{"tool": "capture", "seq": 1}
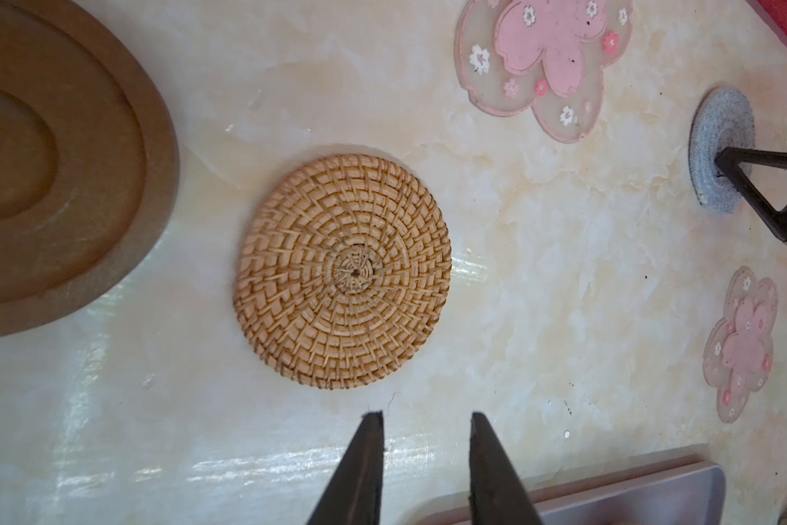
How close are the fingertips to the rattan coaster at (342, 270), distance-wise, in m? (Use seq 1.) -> about 0.095 m
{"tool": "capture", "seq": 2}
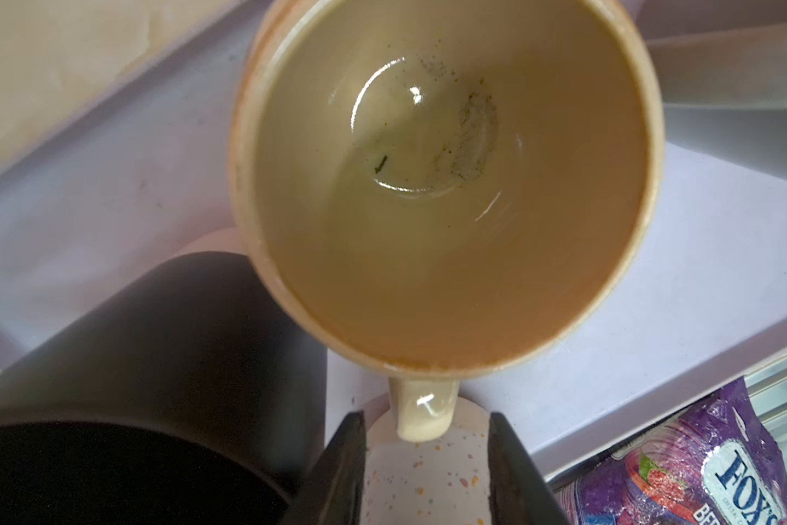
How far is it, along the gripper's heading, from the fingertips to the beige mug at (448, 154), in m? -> about 0.074 m
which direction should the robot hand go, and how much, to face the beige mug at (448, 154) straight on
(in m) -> 0.011 m right, then 0.045 m up
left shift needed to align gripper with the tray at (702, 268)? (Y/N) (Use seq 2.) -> N
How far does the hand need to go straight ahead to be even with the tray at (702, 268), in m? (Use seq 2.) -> about 0.100 m
